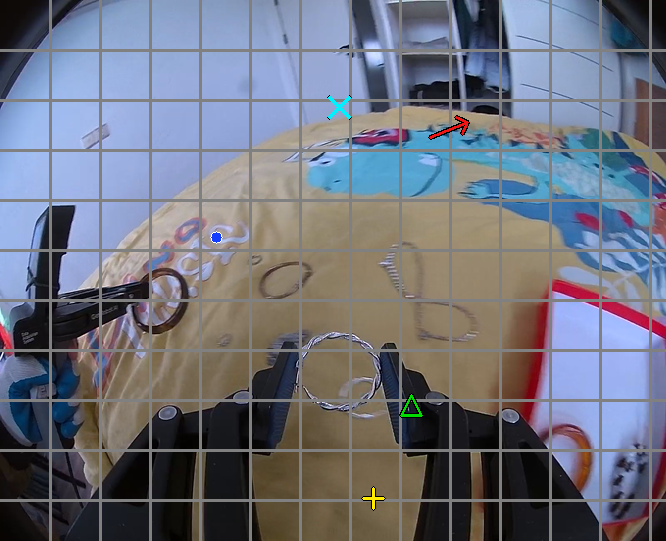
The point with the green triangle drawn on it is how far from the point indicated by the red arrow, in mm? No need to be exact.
1001 mm
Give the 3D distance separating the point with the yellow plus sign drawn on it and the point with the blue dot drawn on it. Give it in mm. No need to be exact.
439 mm
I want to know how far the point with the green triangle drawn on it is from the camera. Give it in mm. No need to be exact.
75 mm
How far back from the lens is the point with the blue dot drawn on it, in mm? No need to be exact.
413 mm
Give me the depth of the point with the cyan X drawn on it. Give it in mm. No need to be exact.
1661 mm
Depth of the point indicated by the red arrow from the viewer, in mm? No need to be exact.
712 mm
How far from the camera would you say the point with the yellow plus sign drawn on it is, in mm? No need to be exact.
132 mm
